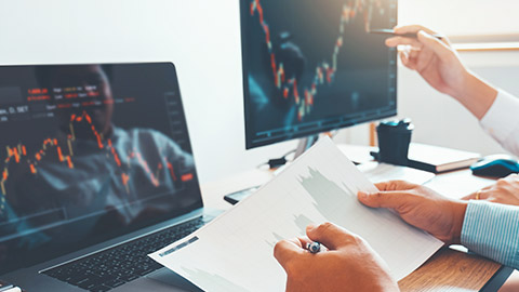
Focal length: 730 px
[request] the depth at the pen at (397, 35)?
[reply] Somewhere near 1.31 meters.
